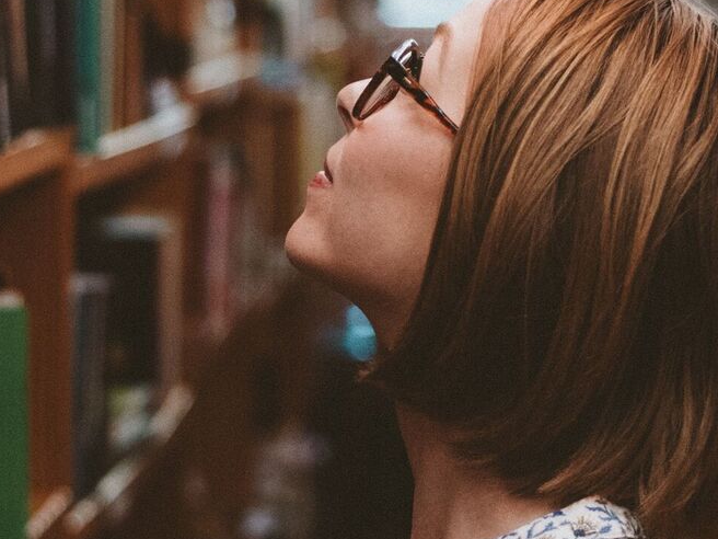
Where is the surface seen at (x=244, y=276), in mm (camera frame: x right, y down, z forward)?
(-251, 16, 4051)

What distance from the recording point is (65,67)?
1976mm

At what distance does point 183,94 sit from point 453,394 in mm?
2062

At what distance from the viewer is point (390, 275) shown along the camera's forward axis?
1.14m

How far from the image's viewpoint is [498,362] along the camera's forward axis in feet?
3.65

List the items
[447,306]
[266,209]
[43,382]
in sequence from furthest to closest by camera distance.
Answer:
[266,209], [43,382], [447,306]

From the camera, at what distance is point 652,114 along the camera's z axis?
1077mm

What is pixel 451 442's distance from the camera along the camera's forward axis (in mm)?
1148

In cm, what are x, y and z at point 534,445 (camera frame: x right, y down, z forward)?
(11, 11, 111)

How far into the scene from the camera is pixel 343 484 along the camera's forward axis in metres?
3.69

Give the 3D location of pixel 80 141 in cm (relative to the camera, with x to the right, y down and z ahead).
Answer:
(-32, -15, 216)

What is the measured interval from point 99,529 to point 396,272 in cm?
134

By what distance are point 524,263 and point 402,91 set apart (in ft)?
0.49

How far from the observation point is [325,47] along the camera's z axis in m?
5.90

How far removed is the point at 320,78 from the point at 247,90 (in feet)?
5.07

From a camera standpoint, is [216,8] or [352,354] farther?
[352,354]

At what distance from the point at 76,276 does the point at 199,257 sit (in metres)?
1.02

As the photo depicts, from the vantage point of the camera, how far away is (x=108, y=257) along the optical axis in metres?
2.76

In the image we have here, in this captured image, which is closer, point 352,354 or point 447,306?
point 447,306

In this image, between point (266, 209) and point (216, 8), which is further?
point (266, 209)

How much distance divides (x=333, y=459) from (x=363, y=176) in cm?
297

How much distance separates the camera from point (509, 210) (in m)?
1.07

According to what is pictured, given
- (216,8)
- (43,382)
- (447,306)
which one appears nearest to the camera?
(447,306)
